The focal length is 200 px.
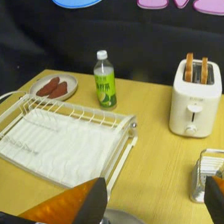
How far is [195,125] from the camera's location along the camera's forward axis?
46.6cm

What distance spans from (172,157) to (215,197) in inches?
14.26

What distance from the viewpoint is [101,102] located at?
61.2 centimetres

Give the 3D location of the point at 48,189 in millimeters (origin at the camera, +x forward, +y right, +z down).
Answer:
(417, -154, 199)

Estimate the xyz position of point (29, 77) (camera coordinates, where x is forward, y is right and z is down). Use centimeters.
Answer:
(101.4, -45.2, -20.4)

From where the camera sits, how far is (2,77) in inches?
37.80

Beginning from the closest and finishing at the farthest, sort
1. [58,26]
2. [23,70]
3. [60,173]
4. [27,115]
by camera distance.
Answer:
[60,173] < [27,115] < [58,26] < [23,70]

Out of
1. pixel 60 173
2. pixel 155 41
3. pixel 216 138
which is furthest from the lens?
pixel 155 41

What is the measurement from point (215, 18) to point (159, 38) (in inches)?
8.83

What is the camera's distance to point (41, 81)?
79.9 centimetres

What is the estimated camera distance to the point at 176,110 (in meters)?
0.471

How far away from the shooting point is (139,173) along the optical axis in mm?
430

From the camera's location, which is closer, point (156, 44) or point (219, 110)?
point (219, 110)

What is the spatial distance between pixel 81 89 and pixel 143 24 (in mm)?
357

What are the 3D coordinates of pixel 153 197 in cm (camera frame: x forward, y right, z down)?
(37.4, 7.5, 20.3)

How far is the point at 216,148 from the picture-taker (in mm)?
455

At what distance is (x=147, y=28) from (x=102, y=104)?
1.170 ft

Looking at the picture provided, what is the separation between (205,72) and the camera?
1.464 feet

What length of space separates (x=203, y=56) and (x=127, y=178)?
0.565 m

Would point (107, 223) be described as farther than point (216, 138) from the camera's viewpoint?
No

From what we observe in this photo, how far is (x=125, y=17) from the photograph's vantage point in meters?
0.661

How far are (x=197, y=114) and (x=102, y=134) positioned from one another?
24.9 centimetres

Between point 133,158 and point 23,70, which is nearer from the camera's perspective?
point 133,158
